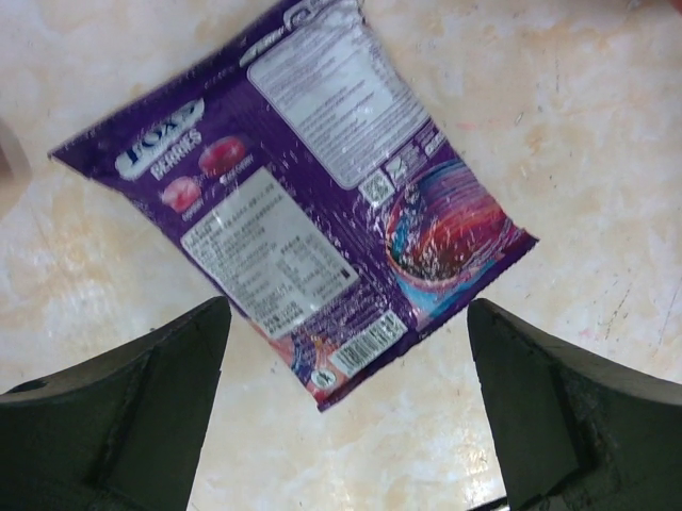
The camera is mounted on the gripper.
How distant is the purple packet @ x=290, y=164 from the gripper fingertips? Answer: Approximately 6.1 cm
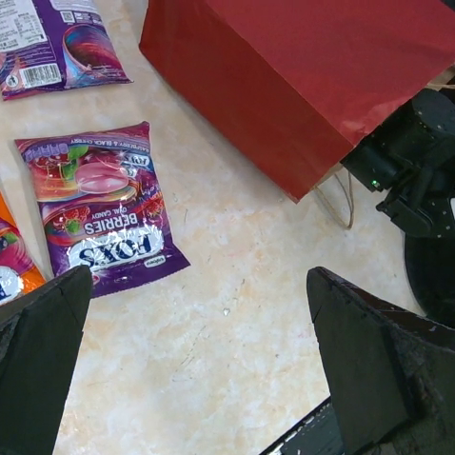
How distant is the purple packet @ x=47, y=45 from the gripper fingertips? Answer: Approximately 32.7 cm
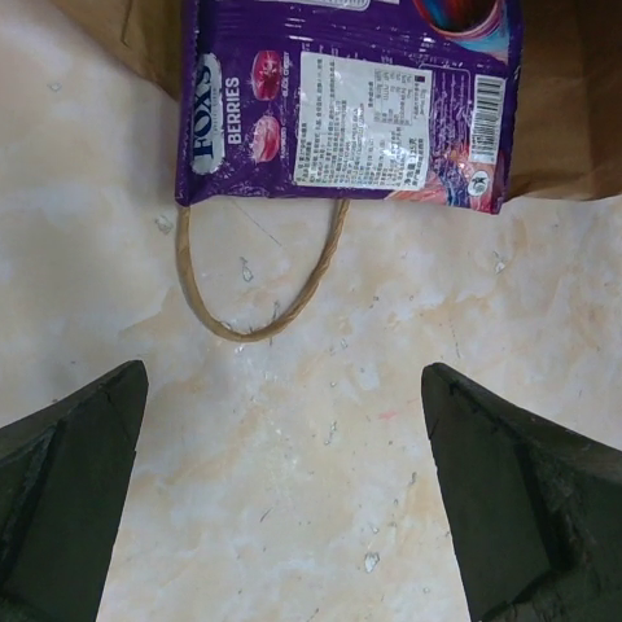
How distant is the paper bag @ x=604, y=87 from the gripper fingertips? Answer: Approximately 22.2 cm
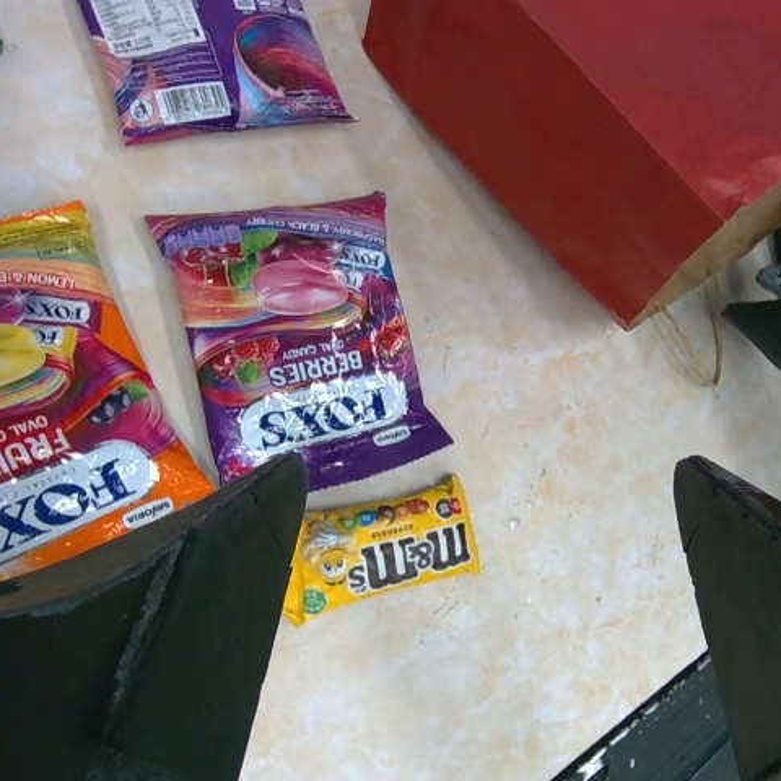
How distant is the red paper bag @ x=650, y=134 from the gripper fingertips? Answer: Approximately 22.8 cm
